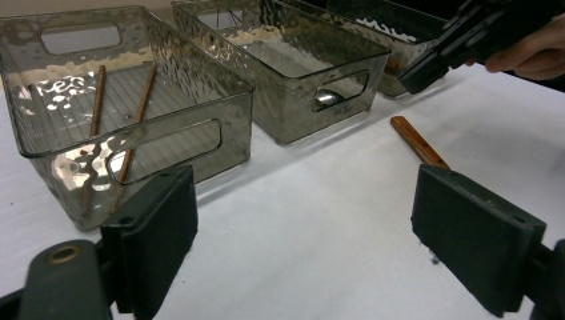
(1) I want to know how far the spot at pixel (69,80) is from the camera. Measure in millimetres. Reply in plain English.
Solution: About 359 mm from the camera.
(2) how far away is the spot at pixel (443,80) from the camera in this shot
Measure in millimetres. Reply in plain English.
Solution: The depth is 460 mm.
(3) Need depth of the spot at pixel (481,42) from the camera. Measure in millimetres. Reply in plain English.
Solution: I'd estimate 237 mm.
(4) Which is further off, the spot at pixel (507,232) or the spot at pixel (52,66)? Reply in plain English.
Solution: Looks like the spot at pixel (52,66).
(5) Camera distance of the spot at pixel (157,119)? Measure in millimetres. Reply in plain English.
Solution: 190 mm from the camera.
